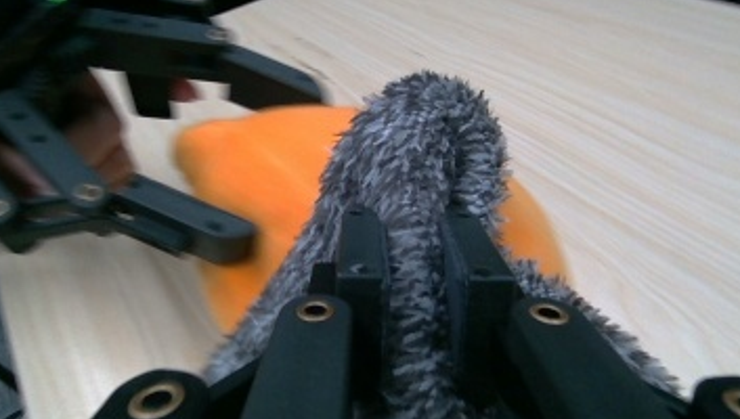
What distance separates the point at <552, 15> from the camera? A rough figure will do.
=> 17 inches
Need to know if the point at <112, 149> is further from the camera than the point at <198, 329>. Return a boolean.
=> false
Is the gap between the camera and the point at <24, 306> smaller than 20 inches? Return a boolean.
=> true
Compute the depth of the point at <80, 143> in camera coordinates. A rough figure will do.
=> 7 inches
Need depth of the point at <493, 17> from the camera. A rough figure will do.
=> 17 inches
Are the camera and the point at <137, 72> separated by more than 3.1 inches? Return a boolean.
=> true
Next, the distance between the point at <112, 149> and the point at <198, 329>. A rough figure will do.
=> 4 inches
